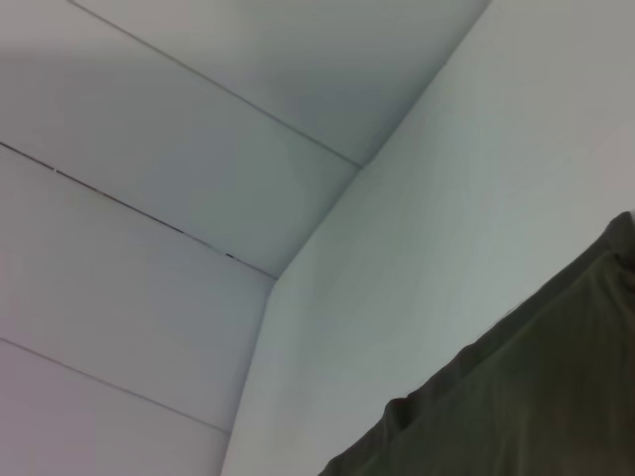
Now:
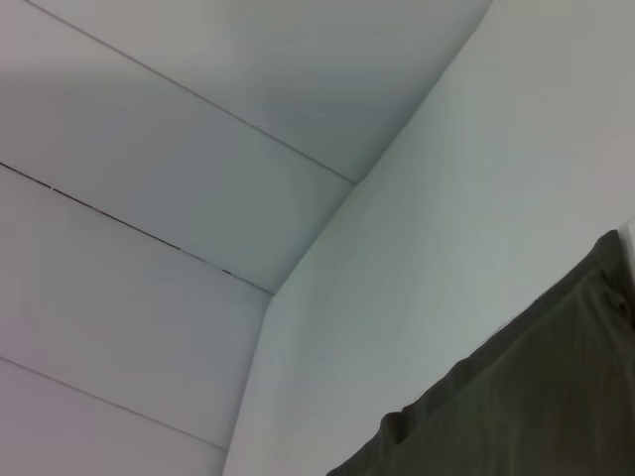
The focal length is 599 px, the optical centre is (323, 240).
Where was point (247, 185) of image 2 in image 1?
[251, 169]
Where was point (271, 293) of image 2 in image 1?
[274, 276]
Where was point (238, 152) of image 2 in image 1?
[242, 134]
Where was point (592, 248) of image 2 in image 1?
[605, 230]
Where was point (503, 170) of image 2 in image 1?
[513, 152]
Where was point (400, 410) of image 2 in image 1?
[405, 396]
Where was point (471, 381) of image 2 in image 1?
[478, 365]
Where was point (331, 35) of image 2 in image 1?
[338, 15]
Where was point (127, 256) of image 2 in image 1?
[130, 239]
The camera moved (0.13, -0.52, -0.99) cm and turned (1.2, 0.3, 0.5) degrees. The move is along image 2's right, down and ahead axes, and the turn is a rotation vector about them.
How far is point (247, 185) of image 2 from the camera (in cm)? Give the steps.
Same point in image 1: (251, 169)
Lens distortion: small
Without the rotation = (251, 169) rotated by (-1.2, -0.3, -0.5) degrees = (247, 182)
Shift in y = 182 - 185 = -3 px, too small to triangulate
Depth ≈ 112.9 cm
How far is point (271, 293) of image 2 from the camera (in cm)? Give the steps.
Same point in image 1: (274, 276)
Lens distortion: small
Without the rotation = (274, 276) rotated by (-1.2, -0.3, -0.5) degrees = (271, 289)
Shift in y = 289 - 293 = -4 px, too small to triangulate
Depth ≈ 131.2 cm
